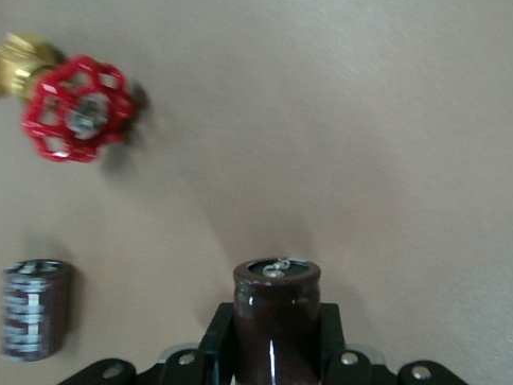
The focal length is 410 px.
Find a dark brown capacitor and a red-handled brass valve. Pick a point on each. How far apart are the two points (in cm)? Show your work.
Dark brown capacitor: pixel (37, 286), depth ≈ 20.8 cm
Red-handled brass valve: pixel (80, 109), depth ≈ 17.7 cm
Offset across the image ≈ 9.3 cm
Depth offset = 20.8 − 17.7 = 3.1 cm
Distance = √(offset across the image² + depth offset²) = √(9.3² + 3.1²) = 9.8 cm
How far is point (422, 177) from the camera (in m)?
0.19
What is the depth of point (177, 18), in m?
0.20
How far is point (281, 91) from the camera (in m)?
0.19
